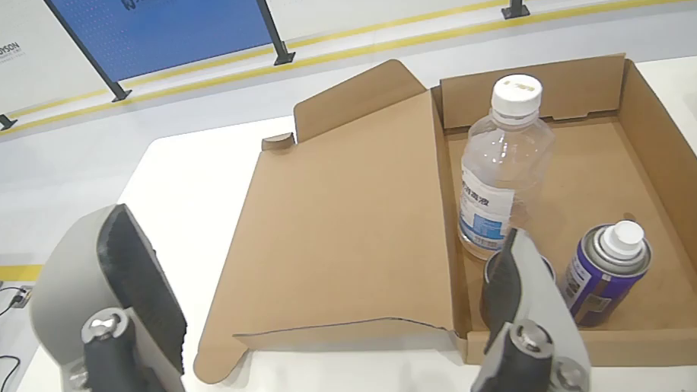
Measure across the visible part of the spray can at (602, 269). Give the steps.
Physical span ≈ 4.4 cm
Edges: (577, 248), (628, 291)
Span in pixels = √((628 − 577)² + (291 − 248)²) = 67 px
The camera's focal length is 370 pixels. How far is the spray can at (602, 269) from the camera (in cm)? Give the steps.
Depth = focal length × physical span / span in pixels = 370 × 4.4 / 67 = 24.3 cm
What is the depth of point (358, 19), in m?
2.29
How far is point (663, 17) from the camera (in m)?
1.69
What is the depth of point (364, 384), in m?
0.33
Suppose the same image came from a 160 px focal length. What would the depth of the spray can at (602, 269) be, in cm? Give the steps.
Depth = focal length × physical span / span in pixels = 160 × 4.4 / 67 = 10.5 cm
